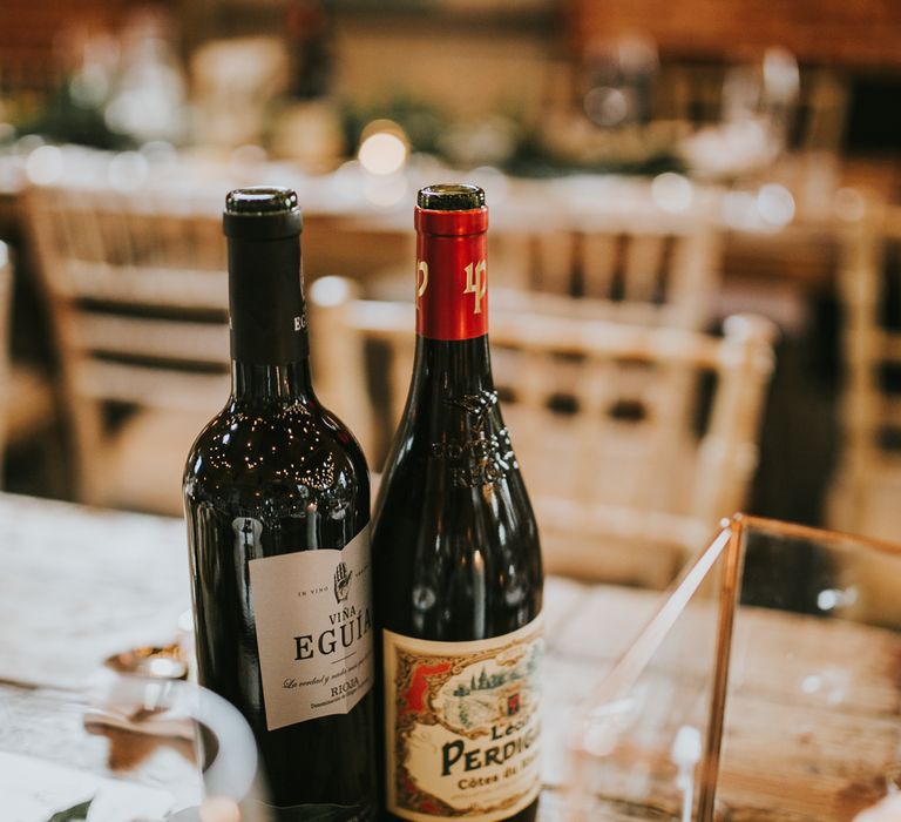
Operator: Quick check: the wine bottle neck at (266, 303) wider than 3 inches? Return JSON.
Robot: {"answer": false}
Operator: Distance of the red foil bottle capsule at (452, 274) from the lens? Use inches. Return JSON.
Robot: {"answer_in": 26.6}
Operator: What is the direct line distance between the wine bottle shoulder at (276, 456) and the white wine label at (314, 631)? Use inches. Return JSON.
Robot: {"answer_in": 2.9}
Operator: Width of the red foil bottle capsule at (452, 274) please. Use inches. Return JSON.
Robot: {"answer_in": 1.1}
